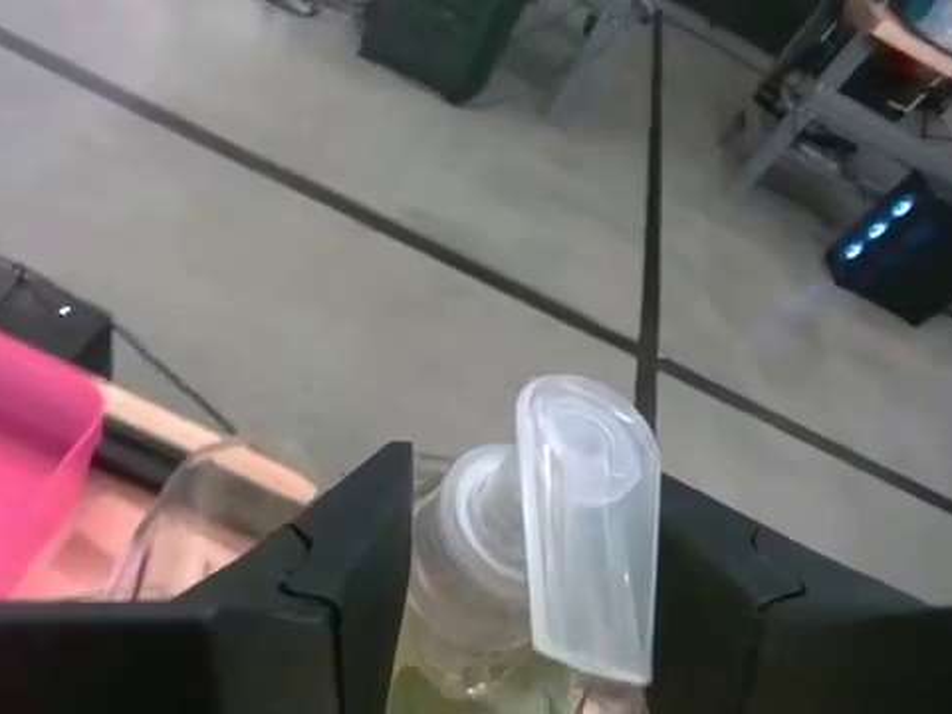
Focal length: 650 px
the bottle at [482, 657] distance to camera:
96 mm
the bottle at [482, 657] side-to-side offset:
4 mm to the left
